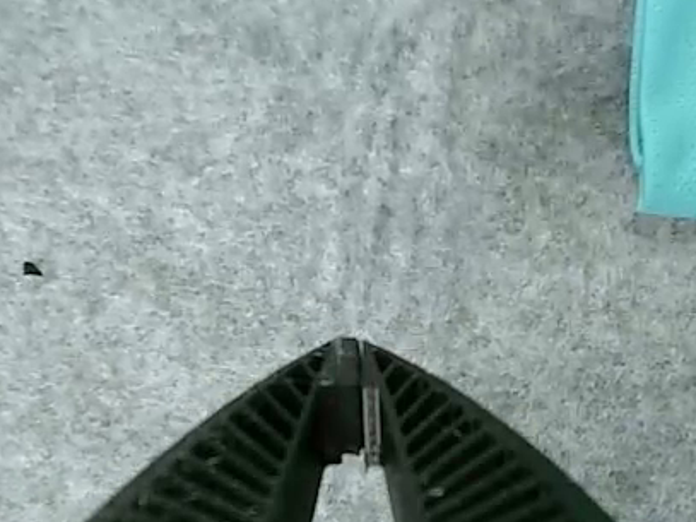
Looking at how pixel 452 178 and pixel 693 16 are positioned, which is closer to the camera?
pixel 693 16

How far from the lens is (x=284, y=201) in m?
0.179

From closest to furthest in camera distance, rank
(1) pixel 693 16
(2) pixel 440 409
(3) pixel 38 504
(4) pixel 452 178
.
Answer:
(2) pixel 440 409
(1) pixel 693 16
(4) pixel 452 178
(3) pixel 38 504

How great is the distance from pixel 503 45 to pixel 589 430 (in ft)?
0.324

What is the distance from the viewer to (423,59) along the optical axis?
165 mm

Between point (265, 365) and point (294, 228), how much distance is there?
0.037 metres

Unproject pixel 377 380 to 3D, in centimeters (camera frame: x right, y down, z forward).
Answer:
(0.4, 1.8, 12.0)

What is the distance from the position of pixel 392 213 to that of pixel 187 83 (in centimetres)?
5.4

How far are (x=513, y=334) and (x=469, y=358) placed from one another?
0.041 feet

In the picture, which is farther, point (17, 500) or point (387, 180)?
point (17, 500)

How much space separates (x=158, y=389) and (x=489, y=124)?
106mm

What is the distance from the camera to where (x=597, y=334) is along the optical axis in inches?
7.31

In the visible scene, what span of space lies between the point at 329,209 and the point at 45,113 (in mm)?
66

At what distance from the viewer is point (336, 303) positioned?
7.39 inches

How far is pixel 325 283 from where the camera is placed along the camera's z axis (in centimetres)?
18.6

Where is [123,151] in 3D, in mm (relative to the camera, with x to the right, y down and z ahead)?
(-50, -25, 178)

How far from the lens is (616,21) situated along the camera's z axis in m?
0.159

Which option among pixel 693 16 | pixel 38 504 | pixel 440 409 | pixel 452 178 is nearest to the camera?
pixel 440 409

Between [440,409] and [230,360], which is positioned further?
[230,360]

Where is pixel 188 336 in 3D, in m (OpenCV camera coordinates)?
(-0.039, 0.018, 0.195)

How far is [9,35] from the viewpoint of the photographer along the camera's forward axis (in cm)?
17.0

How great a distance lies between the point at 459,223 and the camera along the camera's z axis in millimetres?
178

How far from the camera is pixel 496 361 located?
0.190 m
